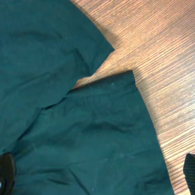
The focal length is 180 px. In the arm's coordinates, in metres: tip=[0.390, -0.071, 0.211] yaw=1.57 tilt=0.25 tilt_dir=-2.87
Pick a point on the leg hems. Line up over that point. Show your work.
Leg hems: at (121, 82)
Going straight down, the gripper lands at: (112, 94)
Gap right in the picture: about 0.015 m
Gap up in the picture: about 0.021 m
Picture right, in the arm's axes = (cos(yaw), sin(yaw)) = (cos(1.57), sin(1.57)) = (0.001, 1.000)
Picture up, in the arm's axes = (-sin(yaw), cos(yaw)) = (-1.000, 0.001)
Move = gap right * picture right + gap up * picture up = 0.015 * (0.001, 1.000) + 0.021 * (-1.000, 0.001) = (-0.021, 0.015) m
New position = tip + move = (0.390, -0.071) + (-0.021, 0.015) = (0.369, -0.056) m
Length of the move = sqrt((-0.021)^2 + 0.015^2) = 0.026 m
Lined up before the move (within 0.02 m)? 0.026 >= 0.02, so no
